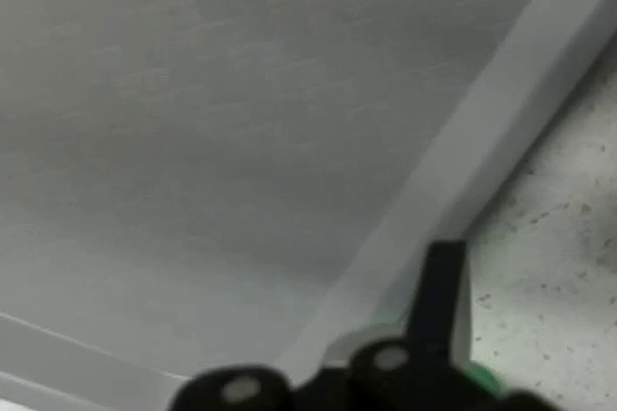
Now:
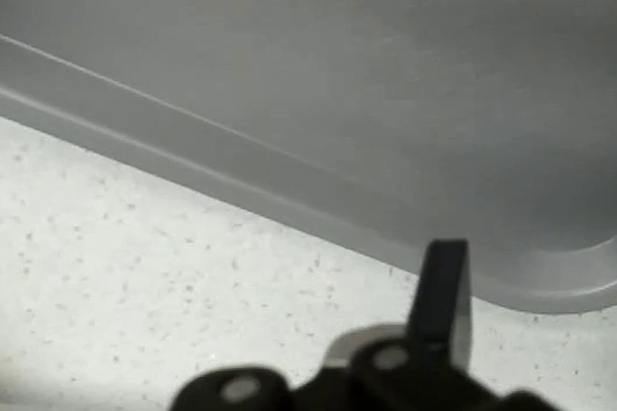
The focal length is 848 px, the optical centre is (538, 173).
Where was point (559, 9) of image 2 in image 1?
[166, 118]
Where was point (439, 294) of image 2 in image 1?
on the gripper
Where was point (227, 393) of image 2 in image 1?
on the gripper
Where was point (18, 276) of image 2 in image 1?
out of view
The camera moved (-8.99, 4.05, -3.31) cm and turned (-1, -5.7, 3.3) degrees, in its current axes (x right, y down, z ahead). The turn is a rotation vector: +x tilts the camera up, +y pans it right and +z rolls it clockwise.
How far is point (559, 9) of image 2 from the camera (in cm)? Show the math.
Match in image 1: (166, 118)
Lens distortion: small
Without the rotation = (166, 118) rotated by (1, 5.7, -3.3) degrees = (259, 124)
Shift in x = 259 − 559 = -300 px
Pixels from centre = 259 − 538 = -279 px
Depth = (focal length × move right − pixels from centre × move ahead) / shift = (848 × (-8.99) − (-279) × (-3.31)) / (-300) = (-7623.52 − 923.49) / (-300) = -8547.01 / (-300) = 28.5 cm
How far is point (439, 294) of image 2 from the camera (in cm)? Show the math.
Match in image 1: it moves with the camera, so can't triangulate
Depth by eye ≈ 13.4 cm
